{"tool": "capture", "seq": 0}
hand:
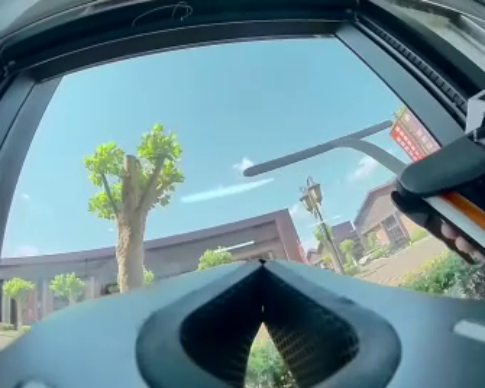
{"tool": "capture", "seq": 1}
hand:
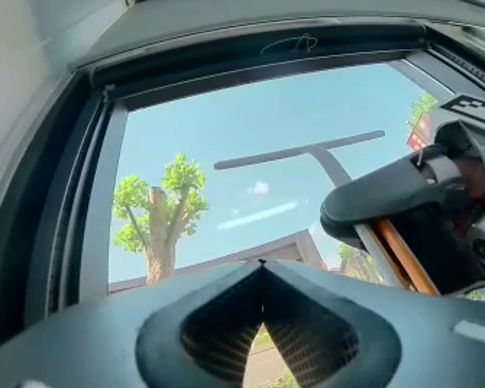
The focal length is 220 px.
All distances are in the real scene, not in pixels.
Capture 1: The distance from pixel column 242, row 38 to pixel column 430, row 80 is 49.3 cm.
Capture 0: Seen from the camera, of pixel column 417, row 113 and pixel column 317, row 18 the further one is pixel column 317, row 18.
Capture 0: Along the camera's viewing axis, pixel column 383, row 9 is 29.9 cm out.
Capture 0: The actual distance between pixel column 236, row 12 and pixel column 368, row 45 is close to 28.0 cm.
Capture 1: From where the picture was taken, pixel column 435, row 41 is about 35.3 cm away.
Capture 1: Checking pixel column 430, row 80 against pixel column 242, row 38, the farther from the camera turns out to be pixel column 430, row 80.
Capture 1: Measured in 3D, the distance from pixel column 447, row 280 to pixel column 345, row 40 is 45.6 cm.
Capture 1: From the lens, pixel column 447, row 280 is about 11.8 cm away.
